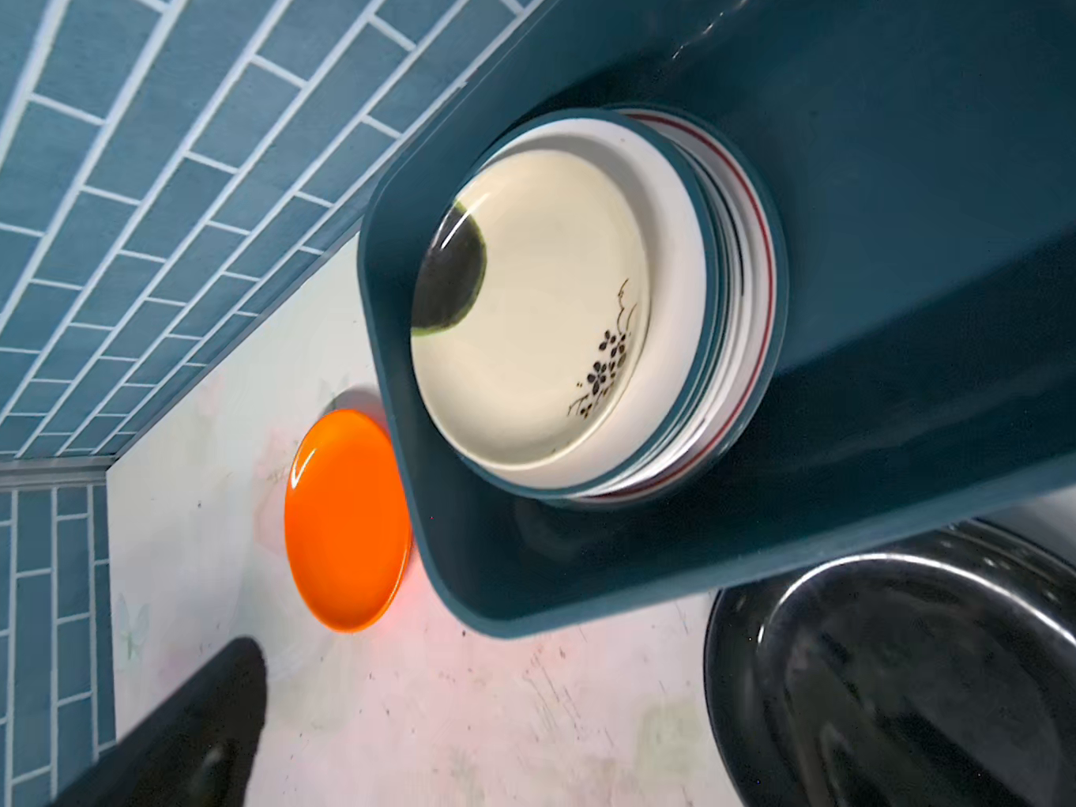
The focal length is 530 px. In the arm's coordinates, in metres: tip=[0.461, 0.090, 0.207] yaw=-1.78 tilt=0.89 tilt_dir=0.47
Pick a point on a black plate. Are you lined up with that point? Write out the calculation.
Black plate: pixel (934, 670)
Spot straight below the gripper: (724, 558)
Offset right in the image ≈ 0.055 m
Offset up in the image ≈ -0.042 m
Image right, in the arm's axes = (cos(yaw), sin(yaw)) = (cos(-1.78), sin(-1.78)) = (-0.208, -0.978)
Image up, in the arm's axes = (-sin(yaw), cos(yaw)) = (0.978, -0.208)
Move = offset right × image right + offset up × image up = 0.055 × (-0.208, -0.978) + (-0.042) × (0.978, -0.208) = (-0.053, -0.045) m
Target = tip + move = (0.461, 0.090) + (-0.053, -0.045) = (0.408, 0.045) m
Length of the move = √((-0.053)² + (-0.045)²) = 0.070 m
Lined up (within 0.02 m)? 0.070 ≥ 0.02, so no
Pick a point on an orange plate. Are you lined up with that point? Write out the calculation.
Orange plate: pixel (344, 499)
Spot straight below the gripper: (724, 558)
Offset right in the image ≈ -0.313 m
Offset up in the image ≈ 0.004 m
Image right, in the arm's axes = (cos(yaw), sin(yaw)) = (cos(-1.78), sin(-1.78)) = (-0.208, -0.978)
Image up, in the arm's axes = (-sin(yaw), cos(yaw)) = (0.978, -0.208)
Move = offset right × image right + offset up × image up = -0.313 × (-0.208, -0.978) + 0.004 × (0.978, -0.208) = (0.069, 0.305) m
Target = tip + move = (0.461, 0.090) + (0.069, 0.305) = (0.530, 0.395) m
Length of the move = √(0.069² + 0.305²) = 0.313 m
Lined up (within 0.02 m)? 0.313 ≥ 0.02, so no
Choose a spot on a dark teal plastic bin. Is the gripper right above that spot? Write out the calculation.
Dark teal plastic bin: pixel (971, 44)
Spot straight below the gripper: (724, 558)
Offset right in the image ≈ 0.094 m
Offset up in the image ≈ 0.185 m
Image right, in the arm's axes = (cos(yaw), sin(yaw)) = (cos(-1.78), sin(-1.78)) = (-0.208, -0.978)
Image up, in the arm's axes = (-sin(yaw), cos(yaw)) = (0.978, -0.208)
Move = offset right × image right + offset up × image up = 0.094 × (-0.208, -0.978) + 0.185 × (0.978, -0.208) = (0.161, -0.130) m
Target = tip + move = (0.461, 0.090) + (0.161, -0.130) = (0.622, -0.040) m
Length of the move = √(0.161² + (-0.130)²) = 0.207 m
Lined up (within 0.02 m)? 0.207 ≥ 0.02, so no
